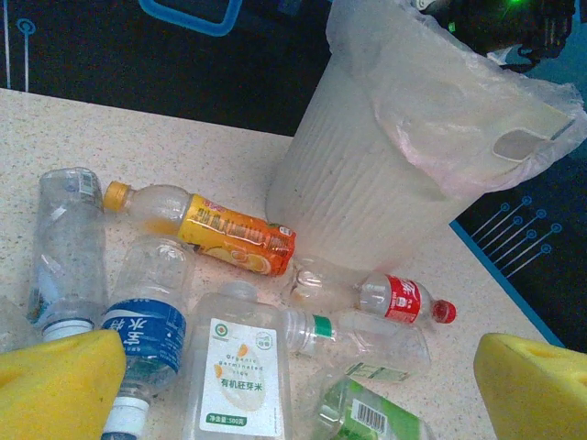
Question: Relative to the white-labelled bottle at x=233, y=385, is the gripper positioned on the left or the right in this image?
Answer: right

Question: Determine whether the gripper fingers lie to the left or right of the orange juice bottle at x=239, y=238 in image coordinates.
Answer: right

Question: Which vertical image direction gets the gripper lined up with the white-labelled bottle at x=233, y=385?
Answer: down

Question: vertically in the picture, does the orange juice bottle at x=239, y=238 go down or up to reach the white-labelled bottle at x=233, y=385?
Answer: down

